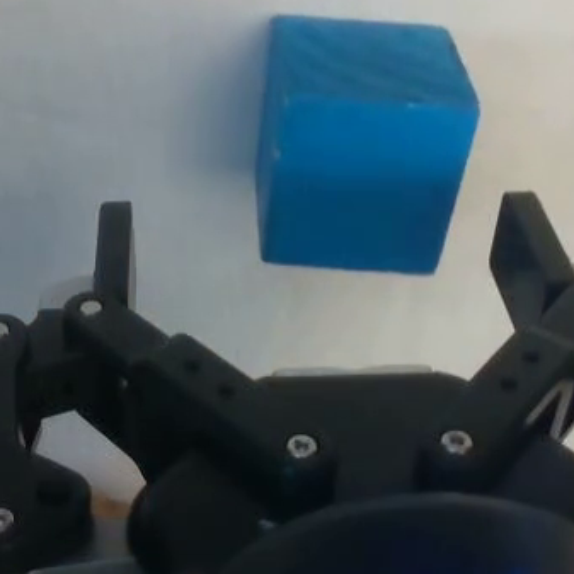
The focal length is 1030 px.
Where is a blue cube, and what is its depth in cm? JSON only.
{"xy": [370, 103], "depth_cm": 24.8}
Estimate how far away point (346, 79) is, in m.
0.257
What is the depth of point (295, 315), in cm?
35.5
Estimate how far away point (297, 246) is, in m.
0.273
